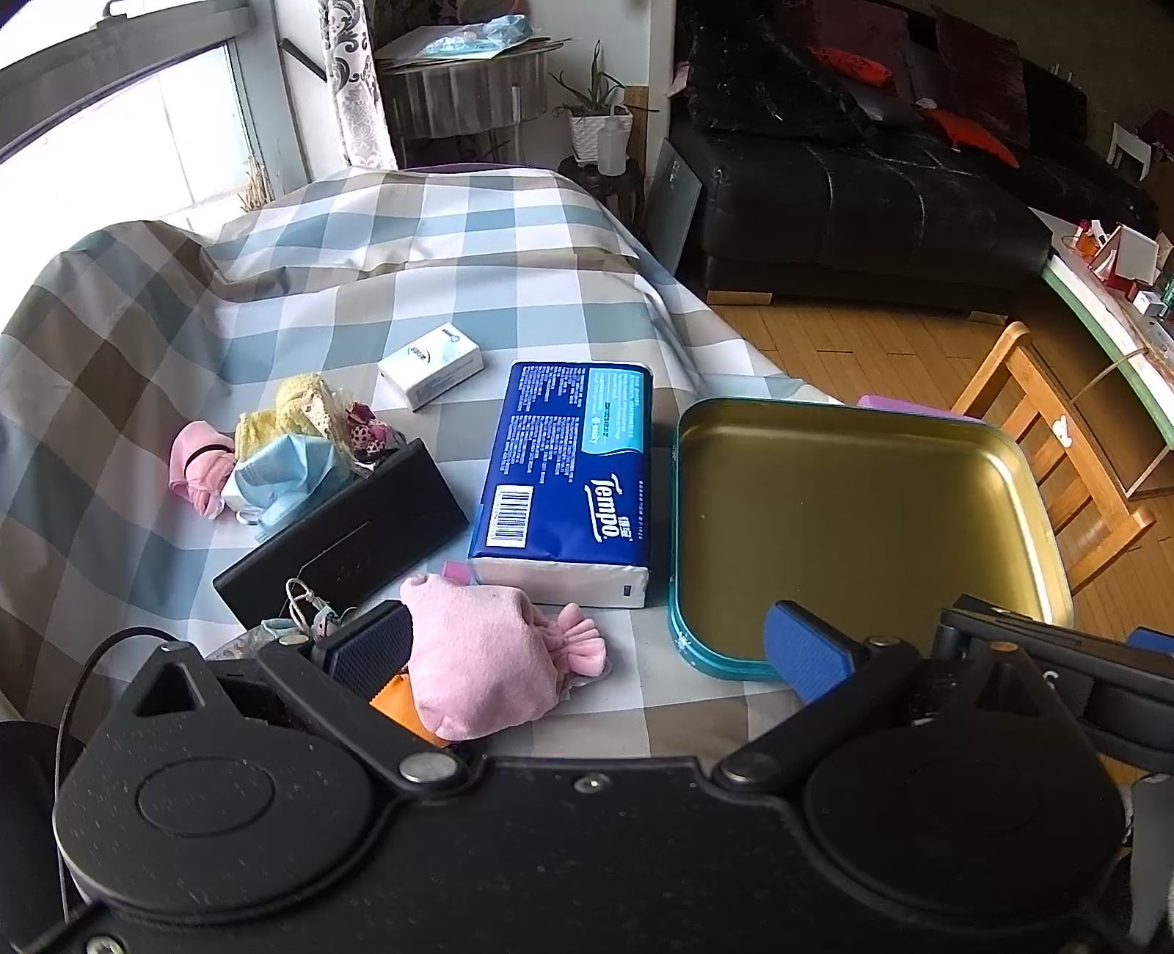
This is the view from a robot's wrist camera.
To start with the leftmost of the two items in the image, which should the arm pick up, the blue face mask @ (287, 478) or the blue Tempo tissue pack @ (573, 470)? The blue face mask
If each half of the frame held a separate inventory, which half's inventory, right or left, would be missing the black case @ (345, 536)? Right
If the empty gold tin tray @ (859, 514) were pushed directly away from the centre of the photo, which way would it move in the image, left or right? Right
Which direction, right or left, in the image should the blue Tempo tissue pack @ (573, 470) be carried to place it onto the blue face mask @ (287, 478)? Left
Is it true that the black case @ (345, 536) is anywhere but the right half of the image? Yes
